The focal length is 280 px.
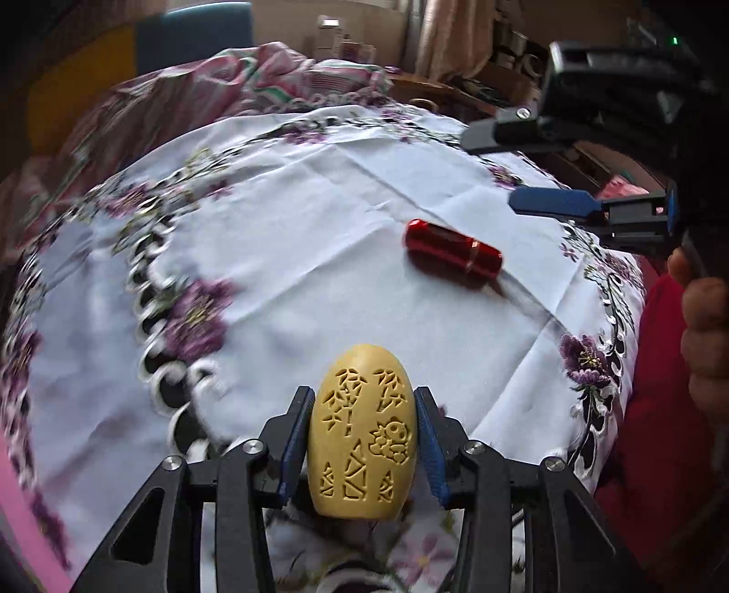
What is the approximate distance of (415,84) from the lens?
0.712 metres

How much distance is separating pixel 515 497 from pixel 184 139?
460 millimetres

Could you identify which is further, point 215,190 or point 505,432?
point 215,190

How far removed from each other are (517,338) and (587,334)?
0.276 ft

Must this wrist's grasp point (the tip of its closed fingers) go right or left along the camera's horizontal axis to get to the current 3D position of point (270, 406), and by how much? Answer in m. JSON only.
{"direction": "left", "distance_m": 0.043}

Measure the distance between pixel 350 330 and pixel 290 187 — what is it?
0.522ft

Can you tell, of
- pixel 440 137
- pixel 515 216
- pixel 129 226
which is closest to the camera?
pixel 129 226

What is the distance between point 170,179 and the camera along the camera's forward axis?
227 millimetres

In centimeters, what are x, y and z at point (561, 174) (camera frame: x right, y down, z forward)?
(139.2, -101.5, 139.2)

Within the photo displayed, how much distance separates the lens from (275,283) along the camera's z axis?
0.548 feet

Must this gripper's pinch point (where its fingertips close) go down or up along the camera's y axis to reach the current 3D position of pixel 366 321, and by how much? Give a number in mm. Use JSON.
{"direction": "up", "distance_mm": 34}

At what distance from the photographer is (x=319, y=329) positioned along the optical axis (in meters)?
0.152

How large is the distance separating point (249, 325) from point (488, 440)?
14.2cm

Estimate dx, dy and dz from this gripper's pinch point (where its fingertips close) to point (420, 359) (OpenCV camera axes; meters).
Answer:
(0.032, -0.013, 0.018)

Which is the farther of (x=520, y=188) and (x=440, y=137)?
(x=440, y=137)

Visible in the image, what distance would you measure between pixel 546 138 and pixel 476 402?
0.130 metres

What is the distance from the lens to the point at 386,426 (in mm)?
91

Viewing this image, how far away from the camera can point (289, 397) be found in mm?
128

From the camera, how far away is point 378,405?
9.5 cm

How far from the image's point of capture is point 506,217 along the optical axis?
0.255 meters

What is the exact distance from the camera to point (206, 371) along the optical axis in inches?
5.07

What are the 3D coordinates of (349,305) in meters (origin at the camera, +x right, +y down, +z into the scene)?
(-0.008, -0.008, 0.164)

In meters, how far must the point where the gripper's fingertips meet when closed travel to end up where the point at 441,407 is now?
0.042

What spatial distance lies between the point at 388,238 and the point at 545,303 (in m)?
0.135

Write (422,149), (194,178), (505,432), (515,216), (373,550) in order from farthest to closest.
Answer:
(422,149) > (515,216) > (194,178) > (505,432) > (373,550)

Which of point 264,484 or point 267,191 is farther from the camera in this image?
point 267,191

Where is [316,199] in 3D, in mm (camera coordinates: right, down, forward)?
(-39, -103, 223)
